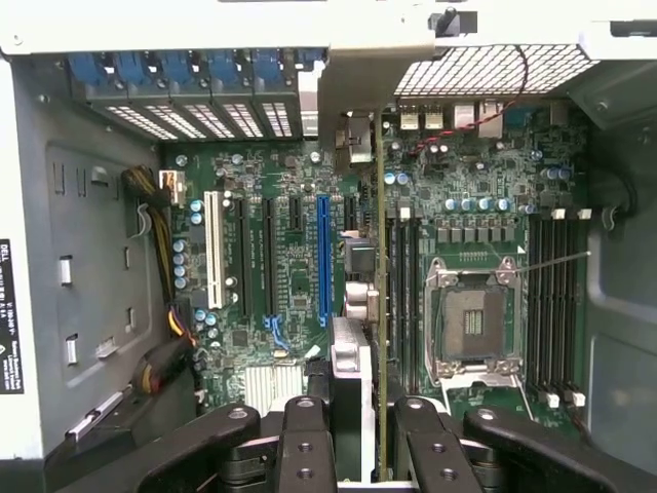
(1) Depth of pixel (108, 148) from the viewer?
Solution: About 23.1 cm
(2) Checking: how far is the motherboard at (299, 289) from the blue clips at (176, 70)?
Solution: About 17.7 cm
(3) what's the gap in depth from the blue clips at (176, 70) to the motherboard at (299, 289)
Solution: About 12.8 cm
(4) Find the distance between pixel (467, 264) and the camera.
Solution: About 31.4 cm
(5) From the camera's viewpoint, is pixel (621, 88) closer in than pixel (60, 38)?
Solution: No
